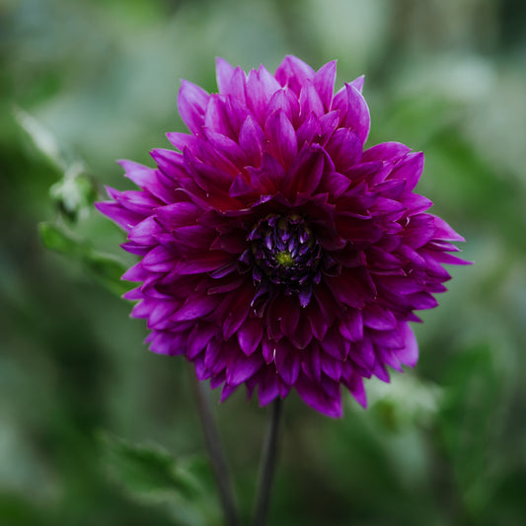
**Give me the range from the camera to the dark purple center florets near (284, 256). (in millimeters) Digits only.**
301

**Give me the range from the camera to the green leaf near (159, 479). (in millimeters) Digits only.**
349

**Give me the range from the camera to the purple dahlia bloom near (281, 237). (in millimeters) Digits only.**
301

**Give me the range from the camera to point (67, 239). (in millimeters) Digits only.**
321

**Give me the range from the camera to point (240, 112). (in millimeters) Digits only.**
288

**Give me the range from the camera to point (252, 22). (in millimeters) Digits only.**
518

